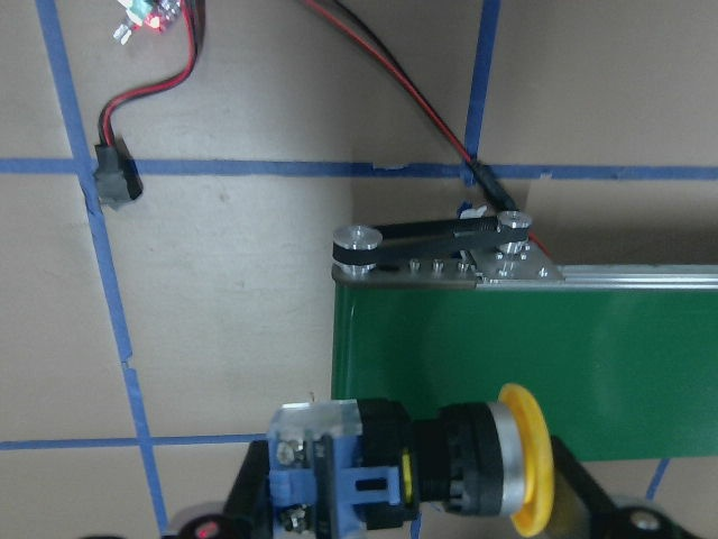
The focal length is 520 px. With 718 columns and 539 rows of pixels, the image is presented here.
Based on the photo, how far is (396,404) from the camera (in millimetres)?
165

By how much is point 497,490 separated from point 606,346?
222 mm

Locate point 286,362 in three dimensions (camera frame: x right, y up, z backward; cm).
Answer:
(-5.9, -7.1, -40.6)

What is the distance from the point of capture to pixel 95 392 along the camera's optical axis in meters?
0.405

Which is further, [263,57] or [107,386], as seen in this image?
[107,386]

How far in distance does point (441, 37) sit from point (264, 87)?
4.17 inches

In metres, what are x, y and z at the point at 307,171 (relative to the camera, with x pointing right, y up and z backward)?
(-0.034, 0.064, -0.330)

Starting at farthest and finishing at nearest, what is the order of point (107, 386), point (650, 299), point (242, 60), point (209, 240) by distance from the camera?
point (107, 386) > point (209, 240) > point (650, 299) > point (242, 60)

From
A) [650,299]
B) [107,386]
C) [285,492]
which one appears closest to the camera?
[285,492]

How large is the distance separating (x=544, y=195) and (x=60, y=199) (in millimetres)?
314

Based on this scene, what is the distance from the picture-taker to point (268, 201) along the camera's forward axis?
33.8cm

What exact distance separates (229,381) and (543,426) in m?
0.308

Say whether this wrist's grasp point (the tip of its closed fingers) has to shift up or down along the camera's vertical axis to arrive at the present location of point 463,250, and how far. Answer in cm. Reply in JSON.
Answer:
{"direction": "up", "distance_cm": 7.0}

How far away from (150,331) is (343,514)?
0.929 feet

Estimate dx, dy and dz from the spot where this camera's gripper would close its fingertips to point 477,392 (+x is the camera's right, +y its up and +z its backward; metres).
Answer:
(0.063, -0.021, -0.179)

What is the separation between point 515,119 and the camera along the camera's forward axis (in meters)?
0.326

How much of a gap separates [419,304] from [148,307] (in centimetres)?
19.7

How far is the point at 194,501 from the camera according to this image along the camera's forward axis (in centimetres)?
47.9

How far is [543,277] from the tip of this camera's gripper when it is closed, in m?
0.185

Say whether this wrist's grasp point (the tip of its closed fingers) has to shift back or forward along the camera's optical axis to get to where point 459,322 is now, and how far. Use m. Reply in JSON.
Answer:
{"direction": "forward", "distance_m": 0.150}

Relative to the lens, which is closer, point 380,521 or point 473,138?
point 380,521

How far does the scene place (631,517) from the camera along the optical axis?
10.5cm

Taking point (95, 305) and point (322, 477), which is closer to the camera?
point (322, 477)

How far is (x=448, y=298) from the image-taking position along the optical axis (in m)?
0.301

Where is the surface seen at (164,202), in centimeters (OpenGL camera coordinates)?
(-12.6, 4.4, -33.2)

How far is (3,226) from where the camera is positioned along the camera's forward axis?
33.0 centimetres

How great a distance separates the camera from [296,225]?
0.349m
